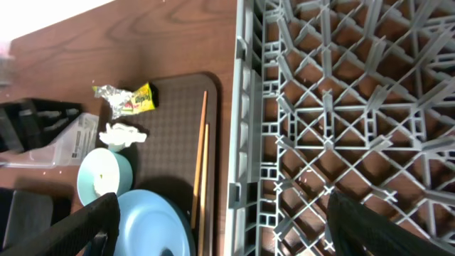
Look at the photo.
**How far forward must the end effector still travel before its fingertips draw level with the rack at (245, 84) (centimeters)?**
25.0 cm

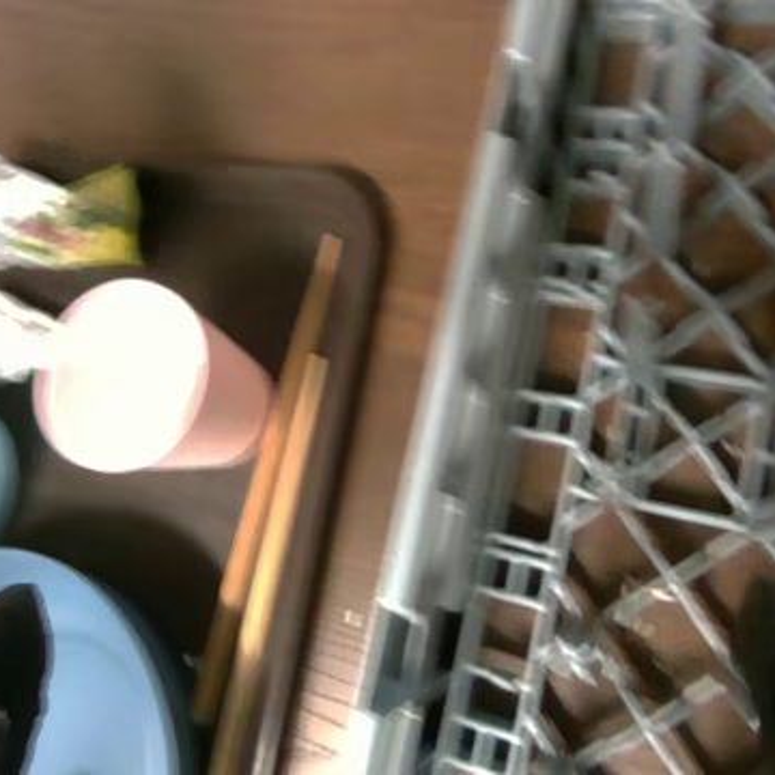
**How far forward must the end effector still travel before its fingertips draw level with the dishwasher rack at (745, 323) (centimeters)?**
19.7 cm

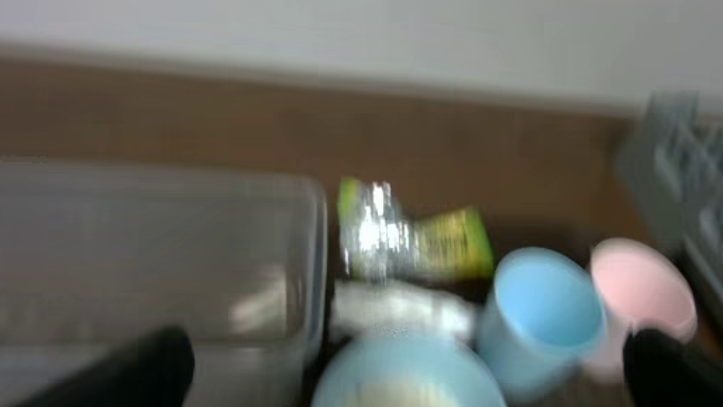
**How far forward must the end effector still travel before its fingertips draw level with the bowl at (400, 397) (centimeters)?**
14.3 cm

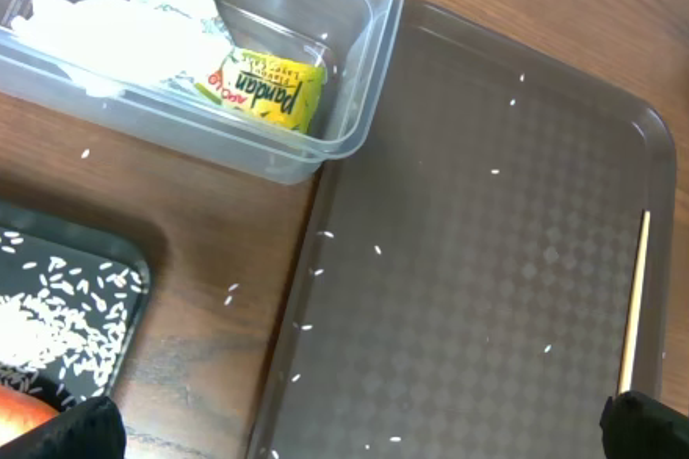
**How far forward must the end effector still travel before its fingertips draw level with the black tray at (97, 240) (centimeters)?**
19.8 cm

